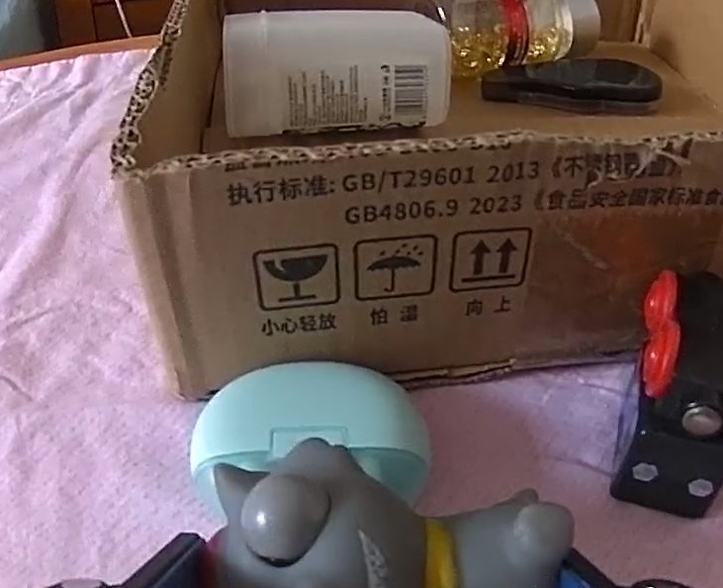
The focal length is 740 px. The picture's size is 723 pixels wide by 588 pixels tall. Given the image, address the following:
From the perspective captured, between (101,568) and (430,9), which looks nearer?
(101,568)

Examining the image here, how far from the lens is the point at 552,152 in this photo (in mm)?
165

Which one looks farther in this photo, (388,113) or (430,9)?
(430,9)

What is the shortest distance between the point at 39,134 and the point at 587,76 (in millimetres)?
258

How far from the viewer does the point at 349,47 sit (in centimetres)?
25.7

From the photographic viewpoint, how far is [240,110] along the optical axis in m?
0.26

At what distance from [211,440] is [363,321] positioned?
0.162 ft

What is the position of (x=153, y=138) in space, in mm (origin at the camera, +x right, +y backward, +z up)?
(-54, -184, 41)

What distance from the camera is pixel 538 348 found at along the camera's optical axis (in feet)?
0.68

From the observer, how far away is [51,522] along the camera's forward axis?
175mm

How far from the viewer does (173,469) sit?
188 millimetres

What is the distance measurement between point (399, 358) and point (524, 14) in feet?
0.65

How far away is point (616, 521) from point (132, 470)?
0.424 feet

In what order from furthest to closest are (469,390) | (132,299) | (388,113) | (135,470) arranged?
(388,113) > (132,299) > (469,390) > (135,470)

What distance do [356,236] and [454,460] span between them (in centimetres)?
6.6

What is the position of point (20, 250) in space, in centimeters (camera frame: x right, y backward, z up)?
(-13.0, -26.0, 1.9)

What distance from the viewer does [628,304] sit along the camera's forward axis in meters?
0.20

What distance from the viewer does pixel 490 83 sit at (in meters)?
0.32

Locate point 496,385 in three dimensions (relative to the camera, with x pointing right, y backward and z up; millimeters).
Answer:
(39, -210, -26)

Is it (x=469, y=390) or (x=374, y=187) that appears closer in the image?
(x=374, y=187)

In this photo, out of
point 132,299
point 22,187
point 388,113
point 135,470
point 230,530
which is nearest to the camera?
point 230,530

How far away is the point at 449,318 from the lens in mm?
194

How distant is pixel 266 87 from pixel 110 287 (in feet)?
0.29
